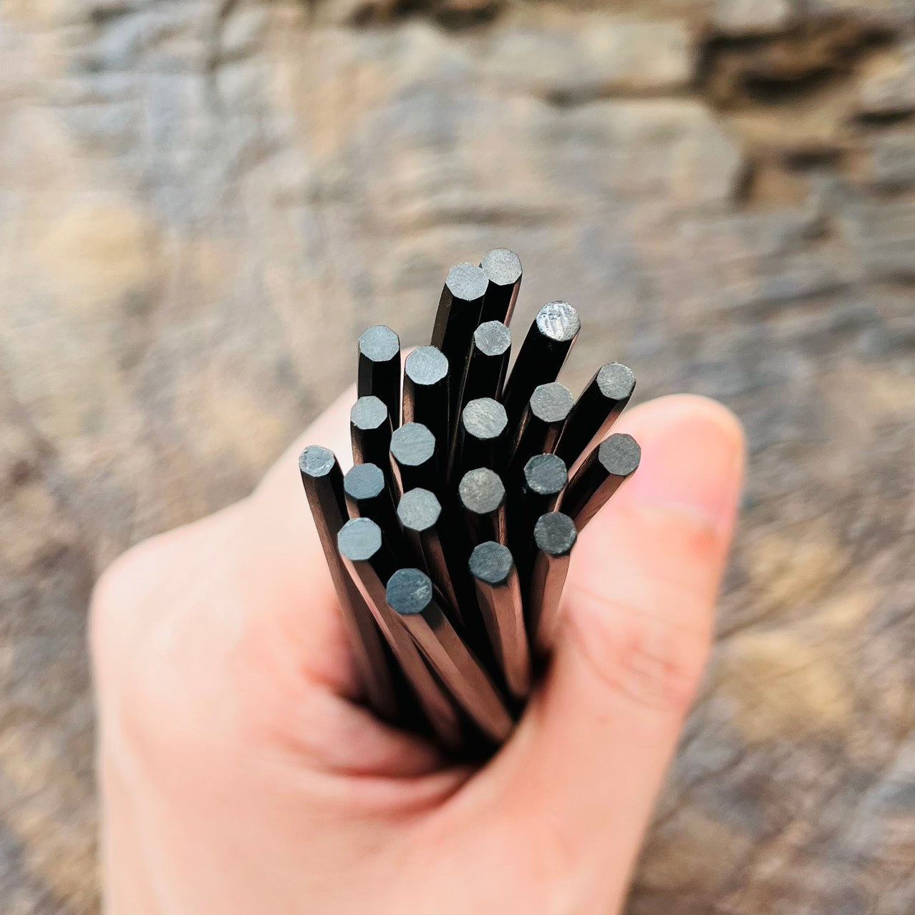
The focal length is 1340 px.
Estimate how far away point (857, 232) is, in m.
0.30
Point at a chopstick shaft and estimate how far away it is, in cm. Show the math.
Location: (346, 588)
Edge pixels: (310, 446), (387, 720)
Size in the image = sqrt((387 - 310)**2 + (720 - 446)**2) = 285 px
Physical size ~ 4.4 cm
Depth = focal length * physical size / size in the image = 1340 * 4.4 / 285 = 20.7 cm
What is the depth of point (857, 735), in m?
0.26
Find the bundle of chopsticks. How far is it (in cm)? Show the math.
Location: (464, 504)
Edge pixels: (424, 731), (512, 252)
Size in the image = sqrt((512 - 424)**2 + (731 - 252)**2) = 487 px
Physical size ~ 6.9 cm
Depth = focal length * physical size / size in the image = 1340 * 6.9 / 487 = 19.0 cm
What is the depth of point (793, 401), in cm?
28.6
